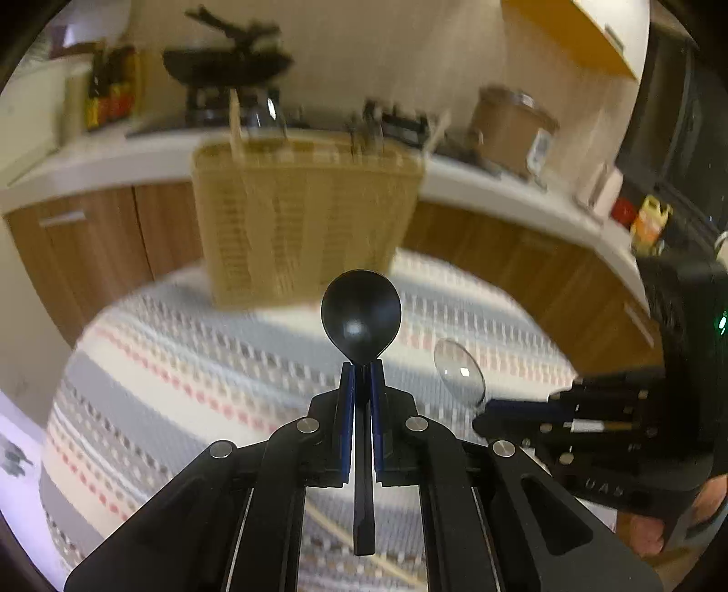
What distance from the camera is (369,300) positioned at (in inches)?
5.06

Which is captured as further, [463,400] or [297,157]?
[463,400]

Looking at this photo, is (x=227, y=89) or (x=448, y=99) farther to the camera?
(x=448, y=99)

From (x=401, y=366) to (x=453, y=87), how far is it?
1.012m

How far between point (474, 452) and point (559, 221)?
64.0 centimetres

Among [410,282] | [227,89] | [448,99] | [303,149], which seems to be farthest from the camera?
[448,99]

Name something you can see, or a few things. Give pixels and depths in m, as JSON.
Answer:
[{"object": "striped cloth", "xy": [182, 364], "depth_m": 0.194}, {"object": "tan slatted basket", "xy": [305, 228], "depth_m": 0.205}, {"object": "black spoon", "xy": [361, 314], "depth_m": 0.126}]

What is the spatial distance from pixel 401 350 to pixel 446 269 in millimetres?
159

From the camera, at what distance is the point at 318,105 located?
0.735 metres

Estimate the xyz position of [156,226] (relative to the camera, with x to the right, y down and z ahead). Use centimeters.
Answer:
(-32.2, -11.7, 33.7)

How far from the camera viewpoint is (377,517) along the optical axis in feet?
0.487

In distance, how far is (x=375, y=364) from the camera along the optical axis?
0.123 m

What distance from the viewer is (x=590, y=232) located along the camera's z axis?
549 mm

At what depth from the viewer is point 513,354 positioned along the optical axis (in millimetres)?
283

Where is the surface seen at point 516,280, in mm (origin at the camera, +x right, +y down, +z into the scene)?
(397, -54, 652)

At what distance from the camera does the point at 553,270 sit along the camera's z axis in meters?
0.659

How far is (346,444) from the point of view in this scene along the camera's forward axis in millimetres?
76

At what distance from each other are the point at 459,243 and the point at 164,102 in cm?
98.1
